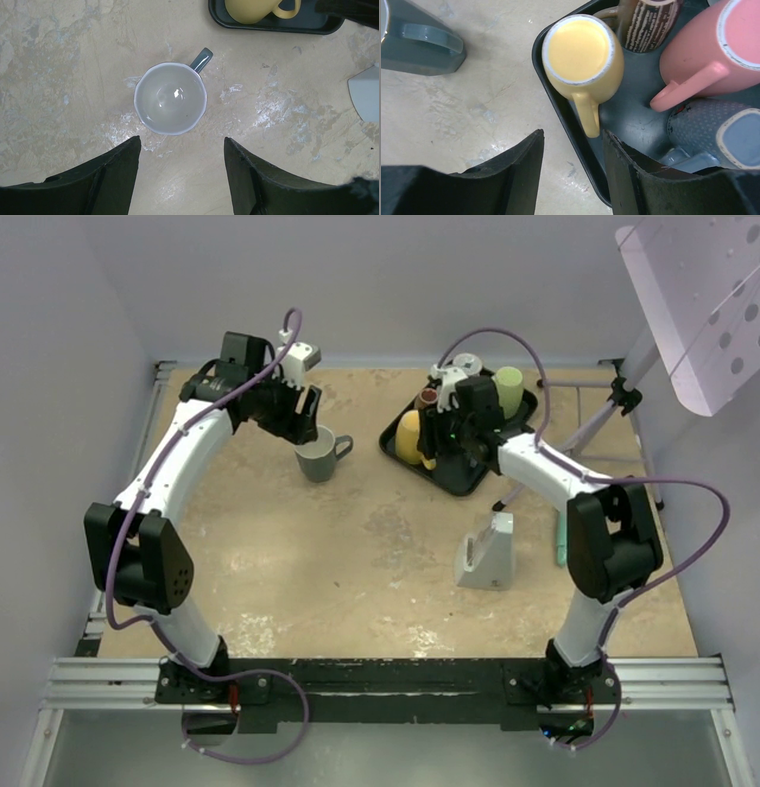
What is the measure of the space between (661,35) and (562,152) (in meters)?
0.180

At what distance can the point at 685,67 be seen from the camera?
0.171 meters

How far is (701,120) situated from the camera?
0.167 metres

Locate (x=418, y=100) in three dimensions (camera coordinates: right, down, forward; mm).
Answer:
(-242, -14, 297)

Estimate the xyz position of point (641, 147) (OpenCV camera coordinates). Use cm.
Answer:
(8.3, 4.7, 24.0)

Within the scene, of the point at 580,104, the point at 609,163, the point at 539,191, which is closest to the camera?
the point at 609,163

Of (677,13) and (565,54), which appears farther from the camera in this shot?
(677,13)

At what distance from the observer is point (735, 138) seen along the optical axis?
0.144 metres

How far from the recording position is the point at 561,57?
150 millimetres

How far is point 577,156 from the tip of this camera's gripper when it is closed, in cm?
11.2

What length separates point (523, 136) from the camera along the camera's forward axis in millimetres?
267

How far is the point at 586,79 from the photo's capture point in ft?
0.483

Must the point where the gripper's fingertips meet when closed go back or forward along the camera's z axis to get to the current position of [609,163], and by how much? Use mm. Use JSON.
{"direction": "back", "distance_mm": 28}

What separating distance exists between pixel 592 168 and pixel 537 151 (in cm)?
13.0

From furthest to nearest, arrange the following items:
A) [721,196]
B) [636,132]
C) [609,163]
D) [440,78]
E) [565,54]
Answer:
[440,78] → [636,132] → [565,54] → [609,163] → [721,196]

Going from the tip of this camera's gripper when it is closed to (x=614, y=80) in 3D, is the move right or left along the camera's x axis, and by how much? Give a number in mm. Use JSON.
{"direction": "right", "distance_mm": 36}

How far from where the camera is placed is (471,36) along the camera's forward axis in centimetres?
28.1

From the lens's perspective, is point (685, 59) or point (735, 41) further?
point (685, 59)

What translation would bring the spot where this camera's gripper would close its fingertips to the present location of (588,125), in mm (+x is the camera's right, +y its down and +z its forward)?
(16, -10, 52)

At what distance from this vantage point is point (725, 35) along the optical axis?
0.133m

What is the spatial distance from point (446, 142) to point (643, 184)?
1.025 feet

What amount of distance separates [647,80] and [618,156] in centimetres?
17.0

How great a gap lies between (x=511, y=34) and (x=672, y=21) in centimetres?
20.2

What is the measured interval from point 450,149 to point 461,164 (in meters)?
0.027

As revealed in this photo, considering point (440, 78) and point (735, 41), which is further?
point (440, 78)

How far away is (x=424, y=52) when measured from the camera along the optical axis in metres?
0.212

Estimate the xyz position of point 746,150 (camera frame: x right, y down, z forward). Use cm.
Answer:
(12.9, 3.0, 14.3)
